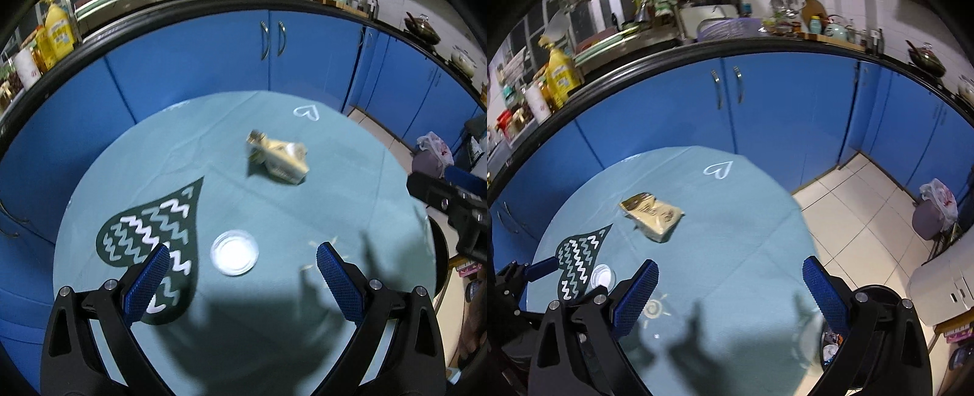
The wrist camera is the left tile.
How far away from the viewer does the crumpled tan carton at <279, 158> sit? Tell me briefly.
The crumpled tan carton at <279, 158> is at a depth of 183 millimetres.

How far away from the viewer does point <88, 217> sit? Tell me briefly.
Point <88, 217> is at a depth of 202 millimetres.

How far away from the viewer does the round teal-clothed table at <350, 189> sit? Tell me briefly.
The round teal-clothed table at <350, 189> is at a depth of 197 millimetres.

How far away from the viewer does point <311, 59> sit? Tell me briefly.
Point <311, 59> is at a depth of 504 millimetres.

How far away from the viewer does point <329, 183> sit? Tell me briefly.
Point <329, 183> is at a depth of 203 millimetres.

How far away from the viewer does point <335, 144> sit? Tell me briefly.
Point <335, 144> is at a depth of 235 millimetres.

